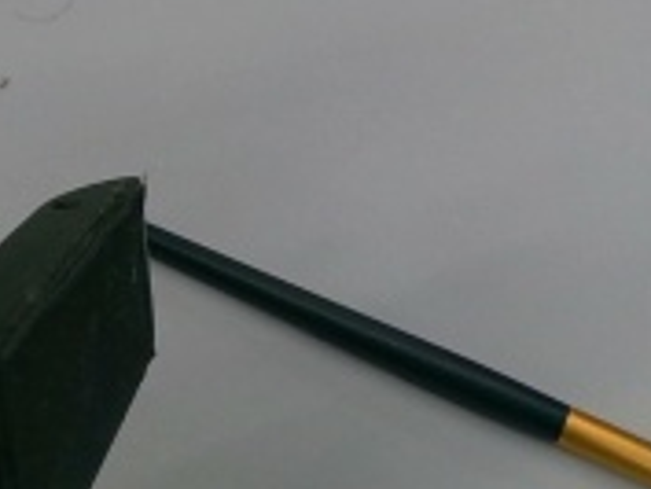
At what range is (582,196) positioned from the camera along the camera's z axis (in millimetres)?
186

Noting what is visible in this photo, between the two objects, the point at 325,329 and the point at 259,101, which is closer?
the point at 325,329

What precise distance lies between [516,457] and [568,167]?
0.073 meters

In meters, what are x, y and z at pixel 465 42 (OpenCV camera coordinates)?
(0.038, -0.055, 0.211)

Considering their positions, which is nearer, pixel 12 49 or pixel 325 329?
pixel 325 329

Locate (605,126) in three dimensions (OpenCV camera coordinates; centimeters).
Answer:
(7.1, -3.0, 19.7)

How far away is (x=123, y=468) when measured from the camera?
0.152 metres

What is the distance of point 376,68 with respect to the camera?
20.4 centimetres

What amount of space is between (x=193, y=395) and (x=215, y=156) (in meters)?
0.058

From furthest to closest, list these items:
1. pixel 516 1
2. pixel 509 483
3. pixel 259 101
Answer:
pixel 516 1 → pixel 259 101 → pixel 509 483

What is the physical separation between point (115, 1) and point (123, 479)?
0.126m

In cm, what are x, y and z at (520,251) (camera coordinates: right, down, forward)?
(4.4, 0.1, 17.8)

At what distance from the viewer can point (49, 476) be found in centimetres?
7.5

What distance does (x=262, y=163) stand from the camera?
18.8 centimetres

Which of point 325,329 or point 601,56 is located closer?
point 325,329

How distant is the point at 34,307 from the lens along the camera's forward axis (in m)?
0.072

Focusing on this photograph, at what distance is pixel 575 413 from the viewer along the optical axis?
15.5 cm

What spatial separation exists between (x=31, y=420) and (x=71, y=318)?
0.036 ft

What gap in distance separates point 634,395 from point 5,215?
139mm

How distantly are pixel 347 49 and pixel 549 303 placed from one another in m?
0.085

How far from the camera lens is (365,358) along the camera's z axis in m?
0.164

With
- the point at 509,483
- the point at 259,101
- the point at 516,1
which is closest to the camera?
the point at 509,483

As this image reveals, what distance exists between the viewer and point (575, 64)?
20.8cm
